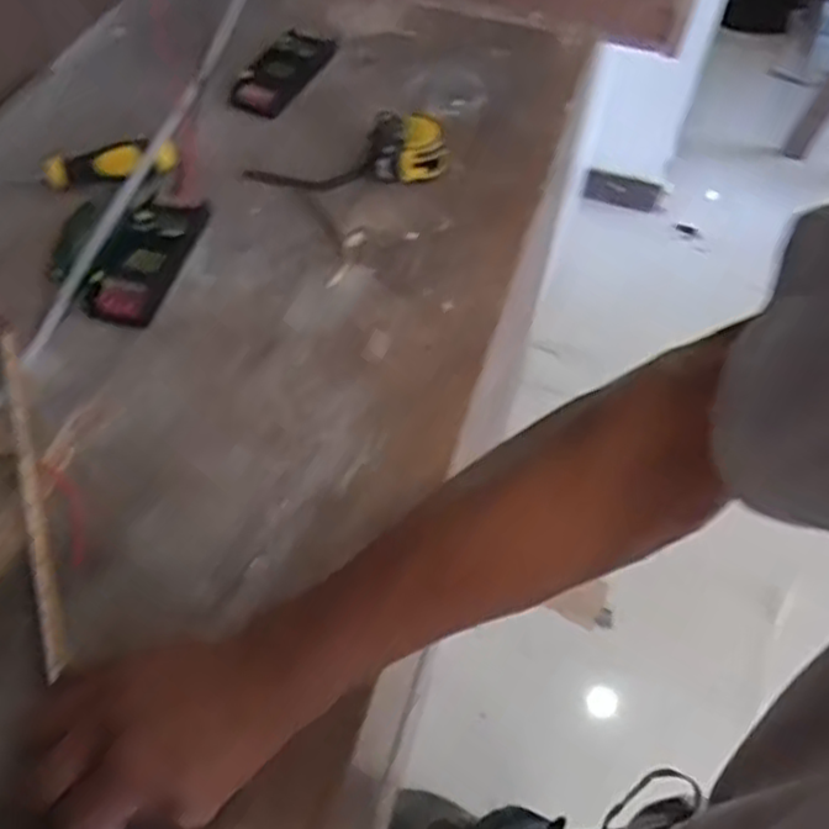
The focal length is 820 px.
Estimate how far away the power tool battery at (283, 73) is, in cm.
86.2
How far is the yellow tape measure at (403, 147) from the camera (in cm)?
78.3
